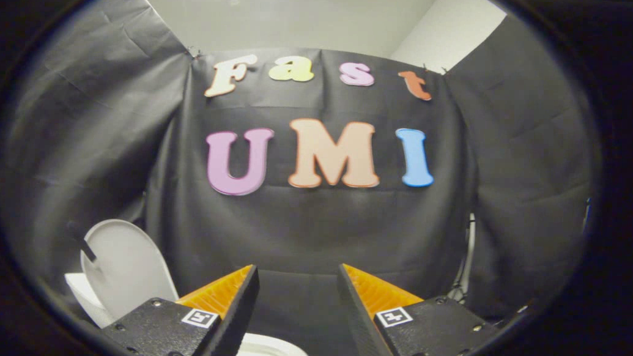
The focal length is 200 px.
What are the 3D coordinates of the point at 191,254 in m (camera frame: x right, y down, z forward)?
(-0.441, 0.315, 0.549)

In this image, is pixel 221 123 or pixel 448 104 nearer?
pixel 221 123

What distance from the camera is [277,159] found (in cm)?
69.6

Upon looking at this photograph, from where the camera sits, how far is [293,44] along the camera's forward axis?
2.355 meters

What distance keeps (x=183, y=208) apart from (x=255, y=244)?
1.029 ft

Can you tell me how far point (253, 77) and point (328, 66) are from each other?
0.388 meters

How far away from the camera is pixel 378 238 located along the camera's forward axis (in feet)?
2.155

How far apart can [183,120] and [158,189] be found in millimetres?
372

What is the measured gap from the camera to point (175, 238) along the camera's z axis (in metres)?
0.558

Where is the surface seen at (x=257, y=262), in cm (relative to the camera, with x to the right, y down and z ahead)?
(-19.1, 32.2, 57.8)

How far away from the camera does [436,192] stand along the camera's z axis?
0.736 m

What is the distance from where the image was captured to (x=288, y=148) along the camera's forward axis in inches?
28.09

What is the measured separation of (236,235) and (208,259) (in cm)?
15.7

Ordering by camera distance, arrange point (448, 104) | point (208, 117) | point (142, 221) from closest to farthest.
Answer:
1. point (142, 221)
2. point (208, 117)
3. point (448, 104)

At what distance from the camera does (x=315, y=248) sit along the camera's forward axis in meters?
0.621

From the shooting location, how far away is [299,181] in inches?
26.69

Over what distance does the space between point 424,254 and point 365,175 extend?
45.2 cm

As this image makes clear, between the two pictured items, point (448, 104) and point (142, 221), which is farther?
point (448, 104)

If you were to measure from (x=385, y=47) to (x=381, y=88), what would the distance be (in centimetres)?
280.2

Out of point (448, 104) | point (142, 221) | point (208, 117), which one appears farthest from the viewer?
point (448, 104)

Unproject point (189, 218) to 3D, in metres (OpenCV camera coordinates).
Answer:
(-0.454, 0.170, 0.590)

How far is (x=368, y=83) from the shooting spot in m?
0.848
